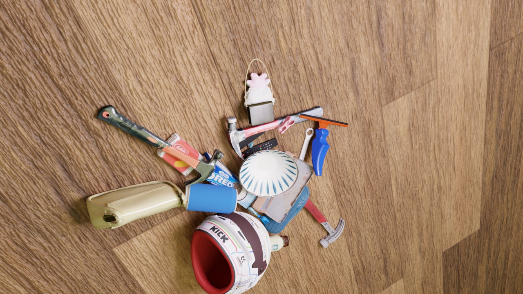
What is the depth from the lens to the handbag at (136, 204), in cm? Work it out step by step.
Edge pixels: (89, 215), (182, 190)
True size across the view ≈ 25.8 cm
Size in pixels = √((182 − 89)² + (215 − 190)²) = 96 px
Focal length ≈ 370 px
Distance from the camera = focal length × true size / size in pixels = 370 × 25.8 / 96 = 99.4 cm
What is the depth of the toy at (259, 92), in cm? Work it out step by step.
Edge pixels: (253, 72), (253, 104)
True size across the view ≈ 9.2 cm
Size in pixels = 104 − 72 = 32 px
Distance from the camera = focal length × true size / size in pixels = 370 × 9.2 / 32 = 106.4 cm
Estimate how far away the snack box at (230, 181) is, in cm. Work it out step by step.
Edge pixels: (204, 155), (255, 199)
True size across the view ≈ 20.8 cm
Size in pixels = √((255 − 204)² + (199 − 155)²) = 67 px
Distance from the camera = focal length × true size / size in pixels = 370 × 20.8 / 67 = 114.9 cm
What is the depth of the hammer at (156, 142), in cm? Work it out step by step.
Edge pixels: (97, 114), (215, 164)
True size across the view ≈ 34.1 cm
Size in pixels = √((215 − 97)² + (164 − 114)²) = 128 px
Distance from the camera = focal length × true size / size in pixels = 370 × 34.1 / 128 = 98.6 cm
